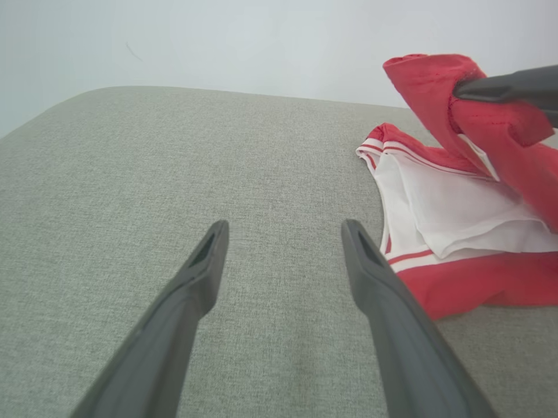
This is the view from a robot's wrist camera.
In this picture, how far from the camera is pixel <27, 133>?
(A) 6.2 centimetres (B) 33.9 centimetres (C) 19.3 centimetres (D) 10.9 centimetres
B
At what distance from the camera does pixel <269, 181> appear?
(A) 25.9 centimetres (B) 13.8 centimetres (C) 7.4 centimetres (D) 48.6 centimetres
A
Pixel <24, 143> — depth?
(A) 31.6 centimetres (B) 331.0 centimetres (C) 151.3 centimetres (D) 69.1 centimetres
A
